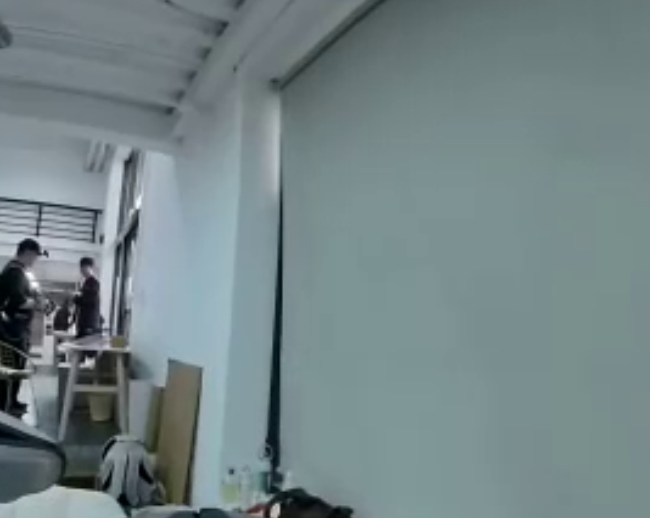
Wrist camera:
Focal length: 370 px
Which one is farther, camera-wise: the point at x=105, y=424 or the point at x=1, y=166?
The point at x=1, y=166
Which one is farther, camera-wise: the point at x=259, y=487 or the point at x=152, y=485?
The point at x=152, y=485
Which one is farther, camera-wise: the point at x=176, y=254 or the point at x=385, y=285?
The point at x=176, y=254
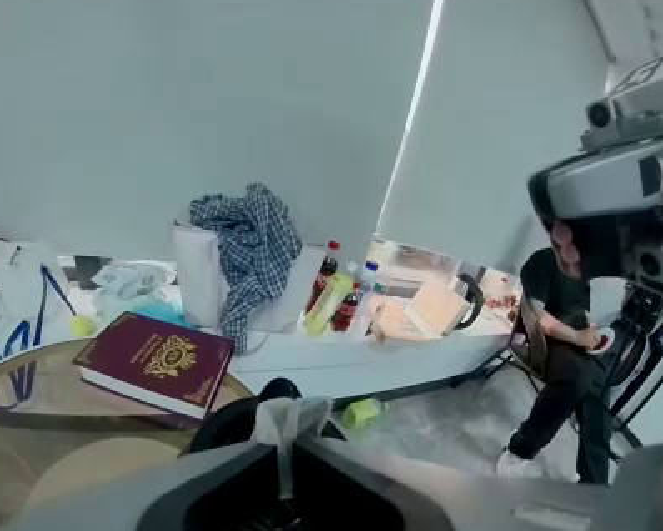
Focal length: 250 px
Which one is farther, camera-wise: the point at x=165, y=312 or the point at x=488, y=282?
The point at x=488, y=282
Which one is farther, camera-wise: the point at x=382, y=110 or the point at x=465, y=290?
The point at x=465, y=290
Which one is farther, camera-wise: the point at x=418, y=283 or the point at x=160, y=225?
The point at x=418, y=283
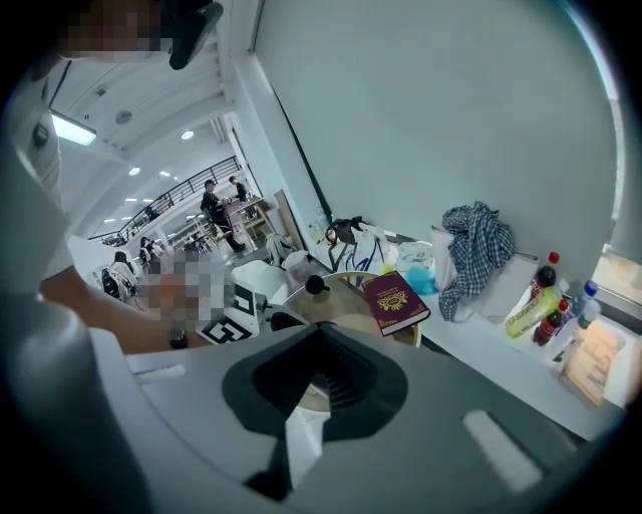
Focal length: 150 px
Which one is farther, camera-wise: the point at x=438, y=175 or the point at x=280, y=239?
The point at x=280, y=239
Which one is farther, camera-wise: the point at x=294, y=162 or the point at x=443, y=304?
The point at x=294, y=162
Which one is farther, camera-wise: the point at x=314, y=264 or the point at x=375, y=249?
The point at x=314, y=264
